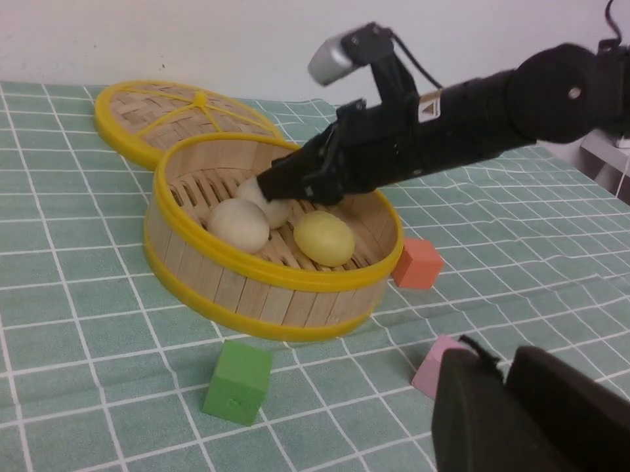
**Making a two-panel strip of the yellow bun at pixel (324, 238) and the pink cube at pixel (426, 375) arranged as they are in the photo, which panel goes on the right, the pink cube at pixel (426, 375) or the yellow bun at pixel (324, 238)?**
The pink cube

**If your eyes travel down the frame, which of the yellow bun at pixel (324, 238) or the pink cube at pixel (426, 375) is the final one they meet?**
The pink cube

